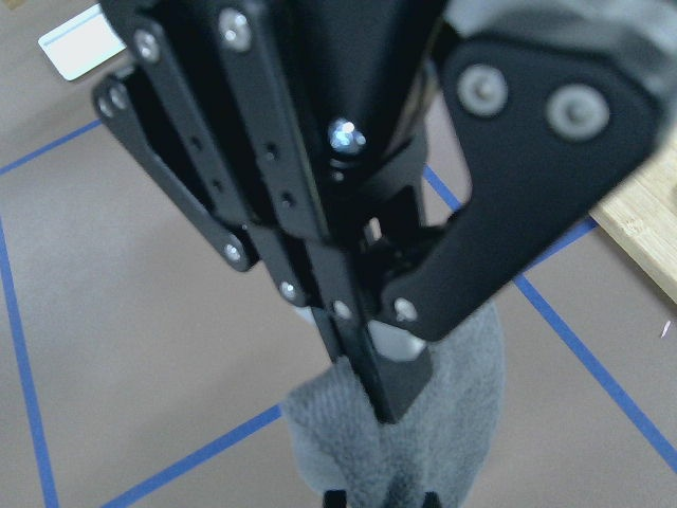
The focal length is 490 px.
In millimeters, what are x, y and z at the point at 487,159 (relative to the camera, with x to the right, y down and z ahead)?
(18, -12, 61)

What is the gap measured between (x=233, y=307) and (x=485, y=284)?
35.9 centimetres

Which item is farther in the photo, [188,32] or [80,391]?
[80,391]

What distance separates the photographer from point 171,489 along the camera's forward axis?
1.165ft

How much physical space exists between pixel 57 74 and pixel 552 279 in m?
0.617

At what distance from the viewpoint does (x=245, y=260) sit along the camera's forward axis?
0.394 ft

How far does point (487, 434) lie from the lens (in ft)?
0.688

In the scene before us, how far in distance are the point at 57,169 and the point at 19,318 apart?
172 millimetres

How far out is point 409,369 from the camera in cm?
13.1

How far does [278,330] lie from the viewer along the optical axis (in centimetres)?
40.0

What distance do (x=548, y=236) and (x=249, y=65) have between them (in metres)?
0.051

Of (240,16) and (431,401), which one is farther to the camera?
(431,401)

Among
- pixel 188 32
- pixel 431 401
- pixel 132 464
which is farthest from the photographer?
pixel 132 464

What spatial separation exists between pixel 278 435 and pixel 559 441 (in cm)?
19.5

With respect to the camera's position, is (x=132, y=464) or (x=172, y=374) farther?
(x=172, y=374)

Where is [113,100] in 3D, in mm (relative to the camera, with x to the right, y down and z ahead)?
(-49, -33, 105)

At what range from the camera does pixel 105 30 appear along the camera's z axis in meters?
0.633

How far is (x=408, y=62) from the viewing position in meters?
0.069

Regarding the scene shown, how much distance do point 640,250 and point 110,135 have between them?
527 millimetres

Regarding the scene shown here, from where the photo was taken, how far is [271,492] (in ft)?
1.125

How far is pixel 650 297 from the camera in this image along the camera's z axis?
14.30 inches

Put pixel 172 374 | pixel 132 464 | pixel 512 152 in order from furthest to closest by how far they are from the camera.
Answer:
pixel 172 374, pixel 132 464, pixel 512 152

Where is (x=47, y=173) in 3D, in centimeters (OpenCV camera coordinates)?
(-31.9, -8.6, 53.2)
